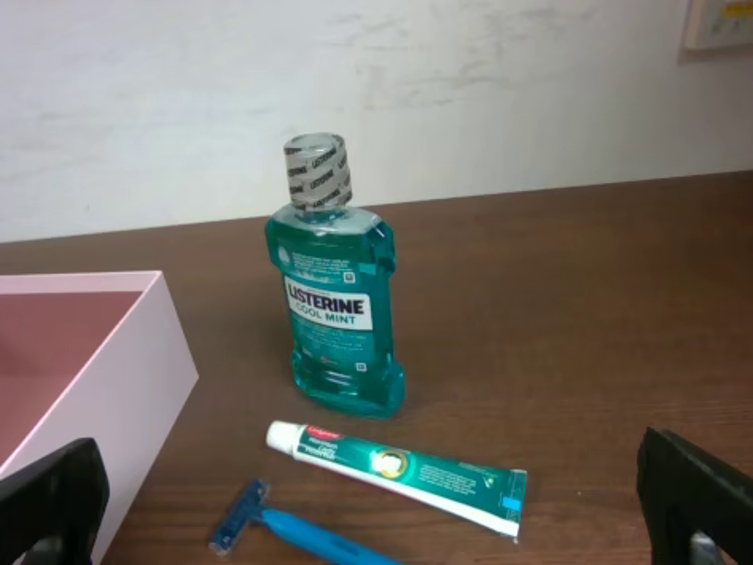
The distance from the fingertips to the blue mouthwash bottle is 18 cm.
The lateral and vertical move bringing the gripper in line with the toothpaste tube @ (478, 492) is 6 cm right and 14 cm down.
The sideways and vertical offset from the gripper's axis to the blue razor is 3 cm left and 15 cm down.
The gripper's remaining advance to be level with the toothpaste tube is 12 cm.
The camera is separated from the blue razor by 26 cm.
